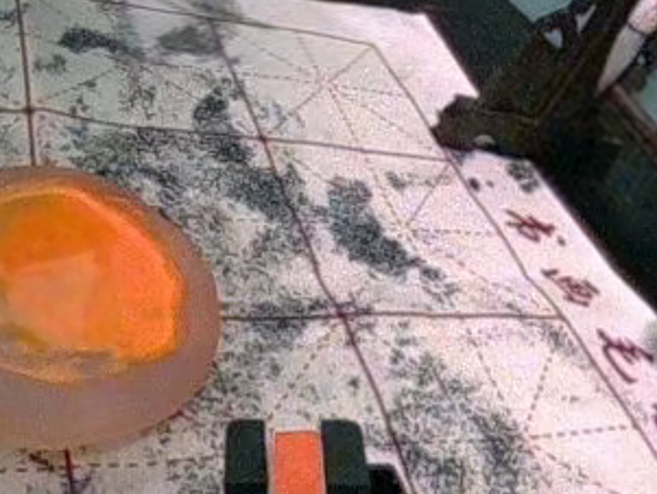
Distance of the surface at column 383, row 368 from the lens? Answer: 11.5 in.
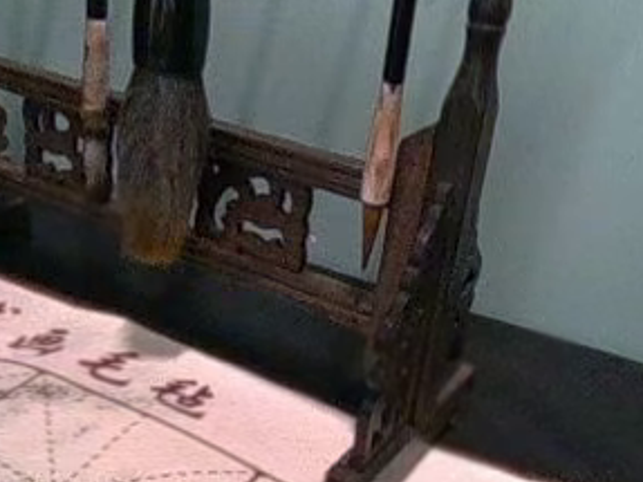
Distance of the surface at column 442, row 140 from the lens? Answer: 10.6 in.
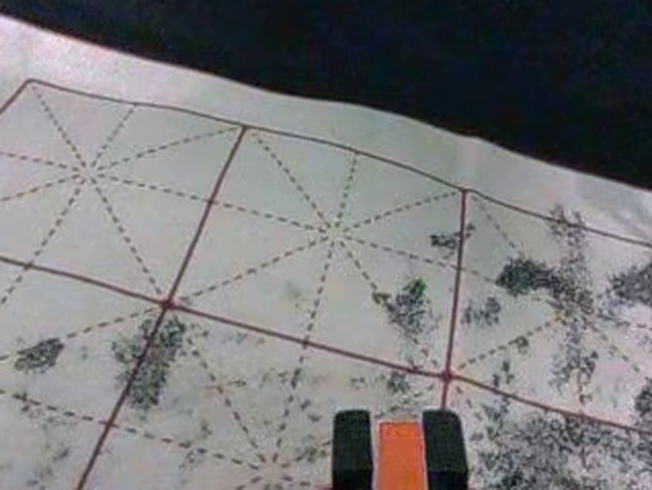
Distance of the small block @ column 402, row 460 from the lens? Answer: 6.1 in.
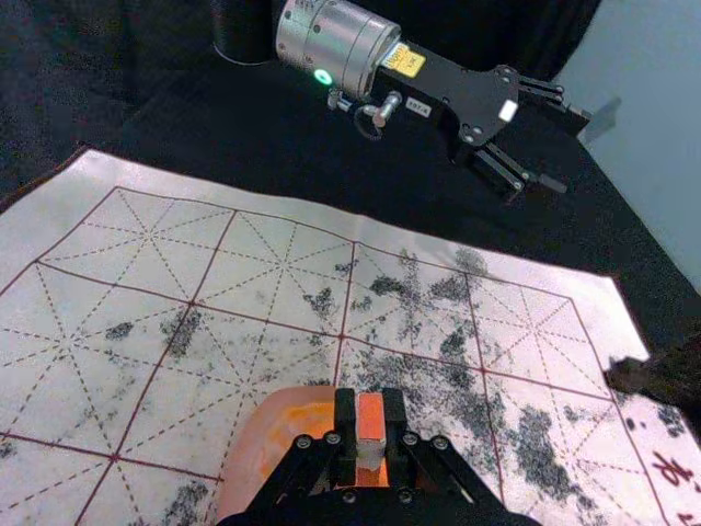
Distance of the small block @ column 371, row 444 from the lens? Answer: 5.8 in.
